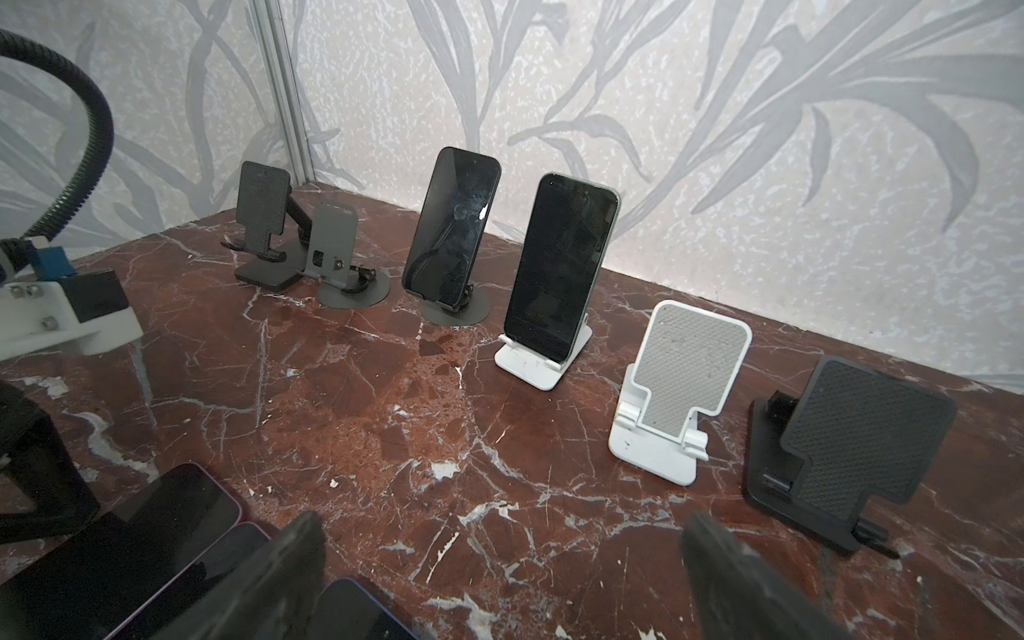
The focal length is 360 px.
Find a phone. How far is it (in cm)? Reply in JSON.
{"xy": [574, 214], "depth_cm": 29.6}
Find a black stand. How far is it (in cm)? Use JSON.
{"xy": [848, 443], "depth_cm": 23.3}
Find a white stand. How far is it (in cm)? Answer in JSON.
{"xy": [520, 361], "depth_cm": 35.5}
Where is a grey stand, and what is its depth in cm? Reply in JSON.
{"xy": [474, 314], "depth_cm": 42.3}
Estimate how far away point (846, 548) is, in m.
0.24
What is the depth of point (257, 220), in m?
0.41
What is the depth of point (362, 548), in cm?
22.8
